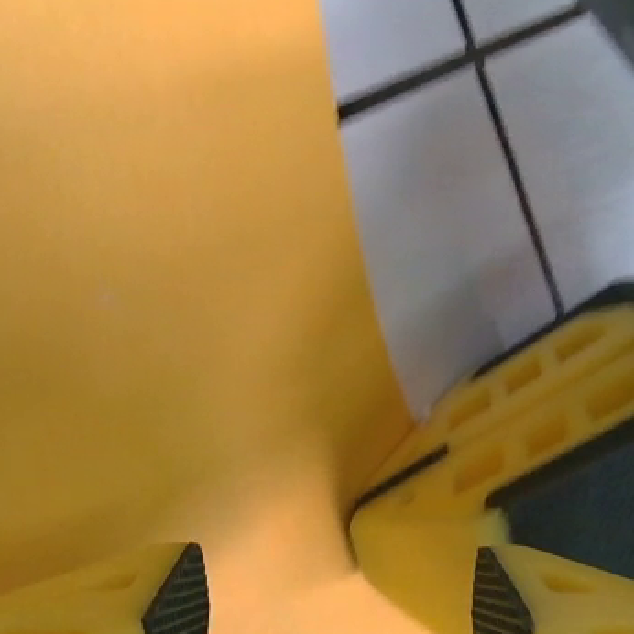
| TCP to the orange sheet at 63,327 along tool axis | 2.3 cm. |
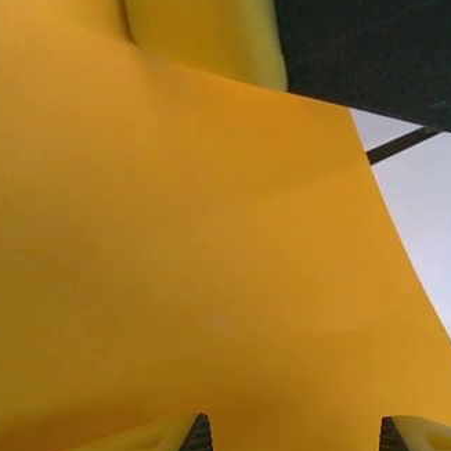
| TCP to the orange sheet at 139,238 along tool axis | 2.4 cm. |
